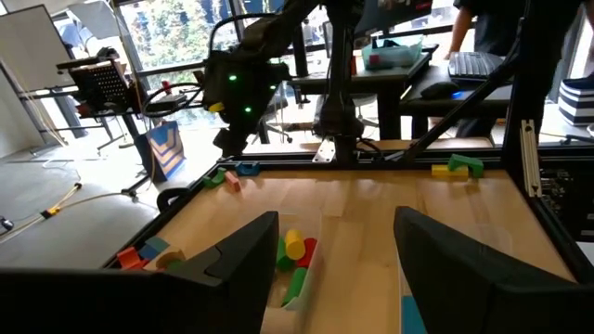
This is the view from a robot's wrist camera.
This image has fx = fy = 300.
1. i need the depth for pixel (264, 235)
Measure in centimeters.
8.0 centimetres.
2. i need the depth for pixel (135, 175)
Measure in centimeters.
323.7 centimetres.
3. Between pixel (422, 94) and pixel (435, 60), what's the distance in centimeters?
43.2 centimetres.
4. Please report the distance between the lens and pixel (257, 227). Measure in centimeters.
8.5 centimetres.
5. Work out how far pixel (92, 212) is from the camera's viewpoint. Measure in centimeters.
266.8 centimetres.
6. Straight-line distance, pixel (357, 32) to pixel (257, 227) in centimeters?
100.5 centimetres.
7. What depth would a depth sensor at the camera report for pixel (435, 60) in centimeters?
127.9 centimetres.
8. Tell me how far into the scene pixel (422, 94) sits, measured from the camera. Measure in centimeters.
96.2 centimetres.
